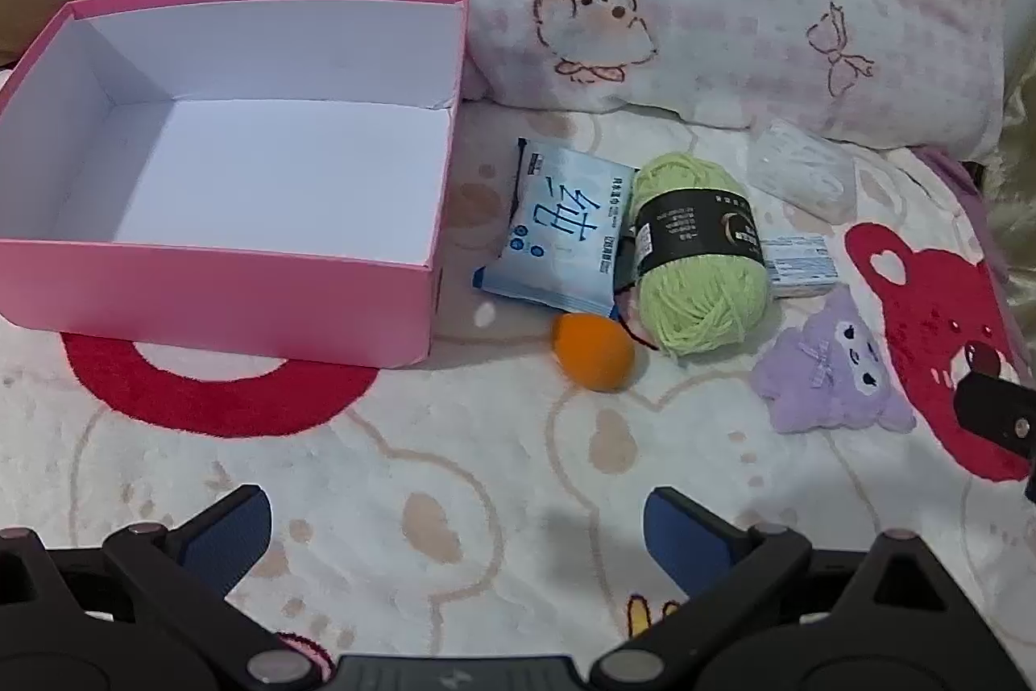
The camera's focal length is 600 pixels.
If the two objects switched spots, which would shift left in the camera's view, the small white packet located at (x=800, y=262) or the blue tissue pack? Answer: The small white packet
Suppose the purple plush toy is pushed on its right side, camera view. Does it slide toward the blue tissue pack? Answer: Yes
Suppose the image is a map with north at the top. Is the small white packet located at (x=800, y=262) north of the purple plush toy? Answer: Yes
